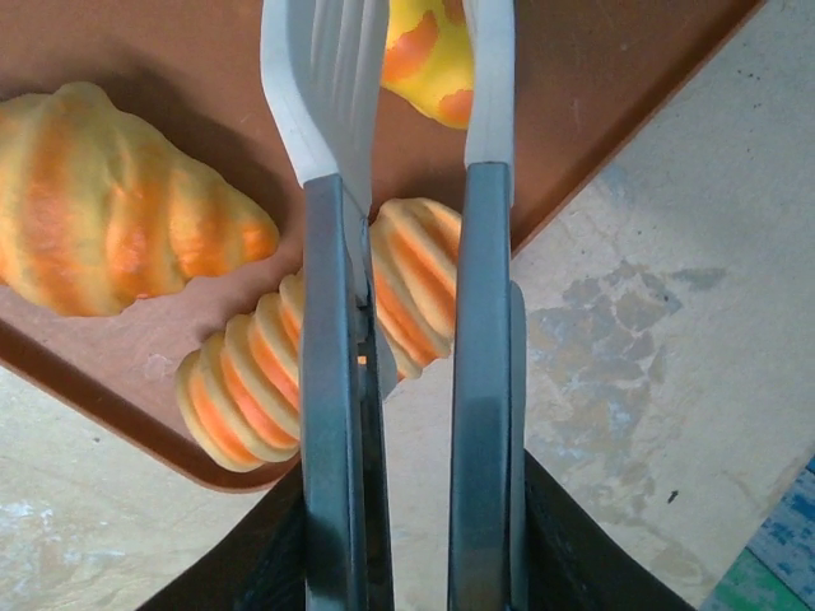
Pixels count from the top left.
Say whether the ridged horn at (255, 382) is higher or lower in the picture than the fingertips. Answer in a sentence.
The ridged horn at (255, 382) is higher in the picture.
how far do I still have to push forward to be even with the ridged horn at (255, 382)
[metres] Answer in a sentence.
The axial distance from the jaws to the ridged horn at (255, 382) is 0.085 m.
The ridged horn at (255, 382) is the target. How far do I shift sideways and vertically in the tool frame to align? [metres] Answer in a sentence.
To line the gripper up with the ridged horn at (255, 382) in its own frame, it should move 0.061 m to the left and 0.043 m down.
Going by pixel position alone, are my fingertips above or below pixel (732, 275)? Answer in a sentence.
The fingertips appear below pixel (732, 275) in the photo.
